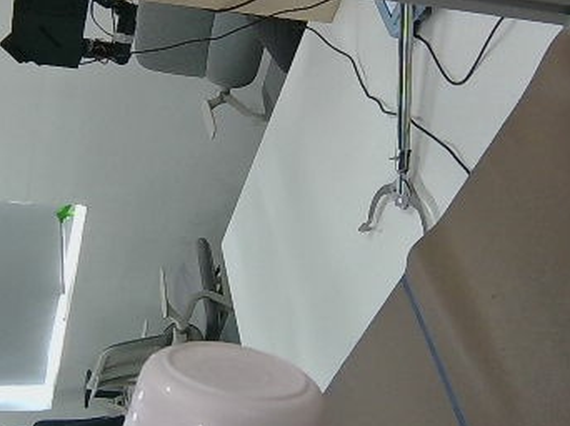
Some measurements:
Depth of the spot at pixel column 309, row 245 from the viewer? 55.6 inches.
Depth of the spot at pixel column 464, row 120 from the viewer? 38.9 inches.
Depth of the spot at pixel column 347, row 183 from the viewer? 50.3 inches.
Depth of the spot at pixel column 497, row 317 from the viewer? 29.5 inches.
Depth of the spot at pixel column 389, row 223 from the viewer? 45.2 inches.
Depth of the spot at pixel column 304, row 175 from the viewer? 56.7 inches.
